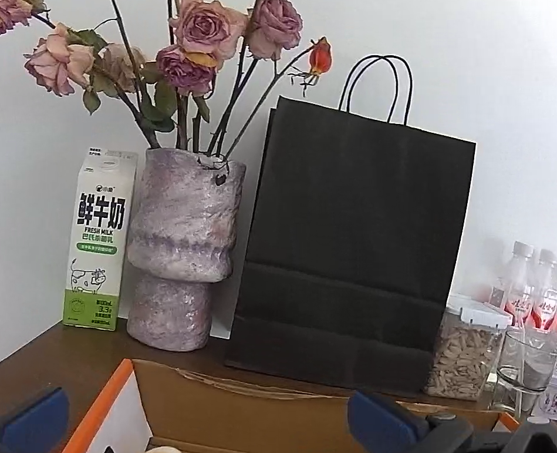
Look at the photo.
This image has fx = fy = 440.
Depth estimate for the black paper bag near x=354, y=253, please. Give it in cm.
51.2
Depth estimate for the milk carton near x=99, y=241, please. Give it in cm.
51.2
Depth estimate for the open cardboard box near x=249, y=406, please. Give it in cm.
30.9
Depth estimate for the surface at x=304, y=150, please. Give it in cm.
51.1
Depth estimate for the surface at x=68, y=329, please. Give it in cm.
49.9
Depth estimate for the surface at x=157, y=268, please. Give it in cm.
48.8
